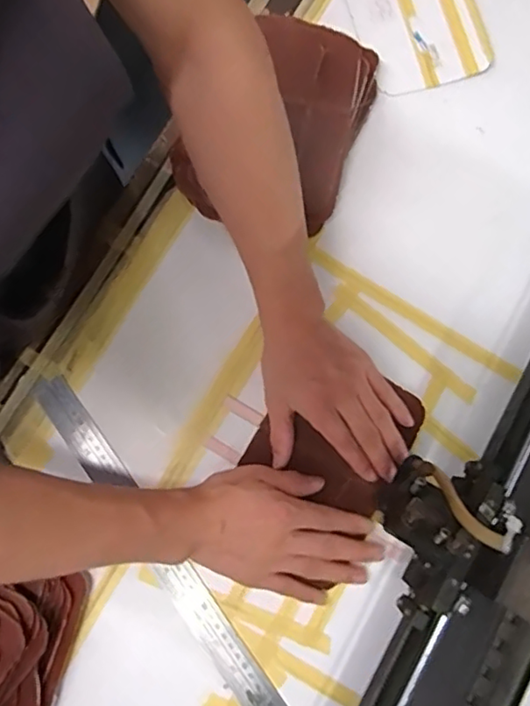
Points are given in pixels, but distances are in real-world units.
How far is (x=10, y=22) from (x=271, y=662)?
19.72 inches

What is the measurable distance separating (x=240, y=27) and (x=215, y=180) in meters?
0.110

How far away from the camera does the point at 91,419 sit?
550mm

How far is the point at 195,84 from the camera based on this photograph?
38.0 centimetres

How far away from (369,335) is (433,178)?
17.8 cm

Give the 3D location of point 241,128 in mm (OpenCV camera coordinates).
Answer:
(-16, -153, 397)

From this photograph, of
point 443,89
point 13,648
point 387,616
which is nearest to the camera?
point 13,648

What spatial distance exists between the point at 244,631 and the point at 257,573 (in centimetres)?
6.4

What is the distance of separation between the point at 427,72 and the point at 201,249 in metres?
0.301

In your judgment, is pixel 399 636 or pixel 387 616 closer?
pixel 399 636

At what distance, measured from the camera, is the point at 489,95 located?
0.598 m

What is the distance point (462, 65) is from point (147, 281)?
1.299 ft

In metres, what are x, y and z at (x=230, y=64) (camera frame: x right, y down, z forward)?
(-0.021, -0.181, 0.363)

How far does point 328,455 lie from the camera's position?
21.33 inches

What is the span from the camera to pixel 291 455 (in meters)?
0.537

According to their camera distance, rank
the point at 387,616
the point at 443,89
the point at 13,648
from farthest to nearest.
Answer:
the point at 443,89 > the point at 387,616 > the point at 13,648

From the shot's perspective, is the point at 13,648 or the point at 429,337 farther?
the point at 429,337

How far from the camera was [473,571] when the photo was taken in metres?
0.367

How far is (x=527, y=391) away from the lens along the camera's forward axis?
1.366 ft

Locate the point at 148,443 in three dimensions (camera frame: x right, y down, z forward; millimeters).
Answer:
(-107, 83, 548)

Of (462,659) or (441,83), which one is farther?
(441,83)

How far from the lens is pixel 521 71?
600mm

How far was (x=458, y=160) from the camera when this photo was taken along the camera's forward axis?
22.90 inches
